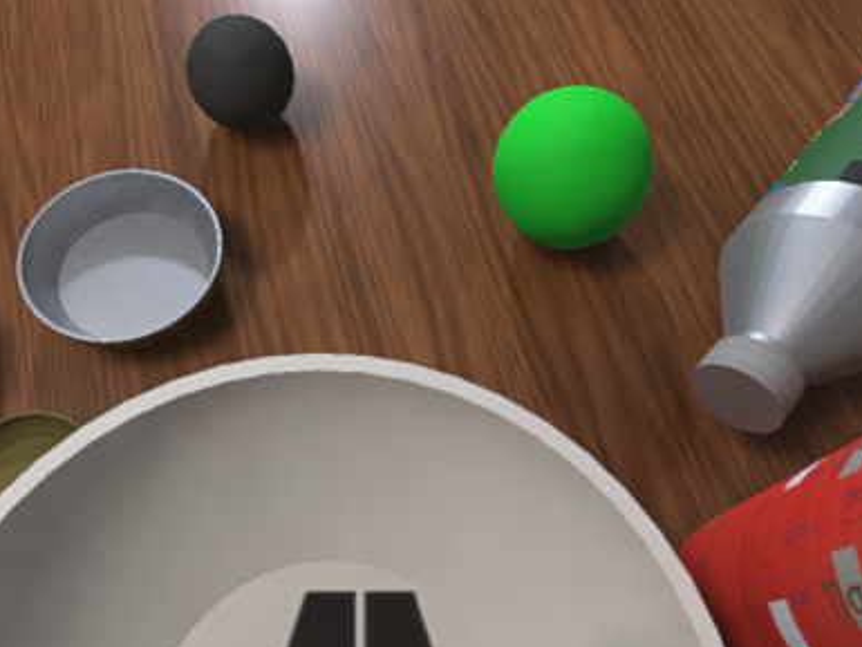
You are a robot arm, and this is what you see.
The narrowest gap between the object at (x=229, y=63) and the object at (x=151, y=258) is 33 mm.
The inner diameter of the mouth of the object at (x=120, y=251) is 70 mm.
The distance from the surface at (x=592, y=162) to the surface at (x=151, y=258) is 165 mm.
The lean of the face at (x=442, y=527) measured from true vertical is 45°.
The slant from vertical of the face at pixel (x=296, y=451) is 37°.
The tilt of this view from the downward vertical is 28°.
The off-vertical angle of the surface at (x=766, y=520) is 0°.
